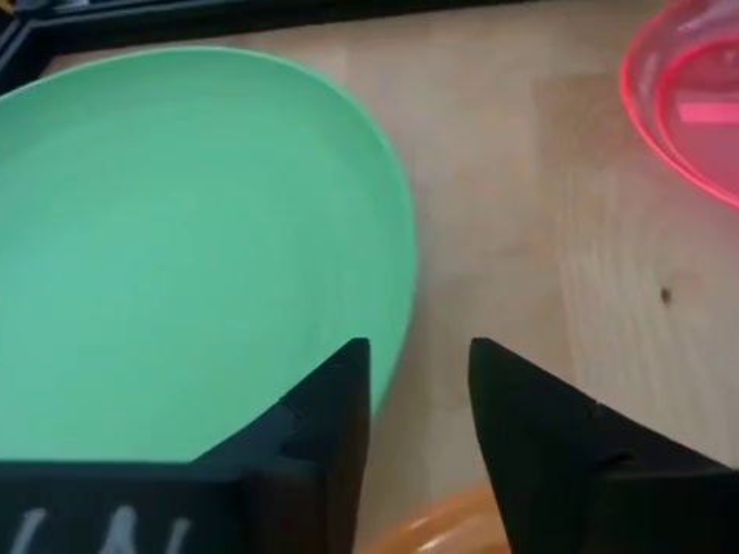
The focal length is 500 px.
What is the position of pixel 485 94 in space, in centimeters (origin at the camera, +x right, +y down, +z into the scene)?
(5.3, -8.3, 22.7)

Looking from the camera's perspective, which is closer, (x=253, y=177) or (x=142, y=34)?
(x=253, y=177)

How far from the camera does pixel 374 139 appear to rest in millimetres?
189

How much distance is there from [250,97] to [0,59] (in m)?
0.179

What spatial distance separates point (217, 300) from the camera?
0.197m

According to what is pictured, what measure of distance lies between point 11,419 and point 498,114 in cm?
22.8

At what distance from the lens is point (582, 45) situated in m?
0.233

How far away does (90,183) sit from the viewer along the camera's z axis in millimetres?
238

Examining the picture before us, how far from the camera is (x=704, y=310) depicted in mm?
157

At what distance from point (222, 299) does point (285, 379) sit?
1.84 inches

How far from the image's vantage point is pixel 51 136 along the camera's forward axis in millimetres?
247

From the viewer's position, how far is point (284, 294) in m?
0.192

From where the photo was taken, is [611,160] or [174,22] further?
[174,22]

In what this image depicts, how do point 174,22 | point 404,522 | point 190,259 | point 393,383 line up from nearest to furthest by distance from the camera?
1. point 404,522
2. point 393,383
3. point 190,259
4. point 174,22

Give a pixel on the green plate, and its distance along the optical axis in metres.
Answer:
(142, 263), 0.214 metres

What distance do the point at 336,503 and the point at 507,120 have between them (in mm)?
189

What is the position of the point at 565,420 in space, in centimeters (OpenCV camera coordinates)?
(2.7, 2.0, 6.8)

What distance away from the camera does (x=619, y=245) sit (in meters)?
0.175
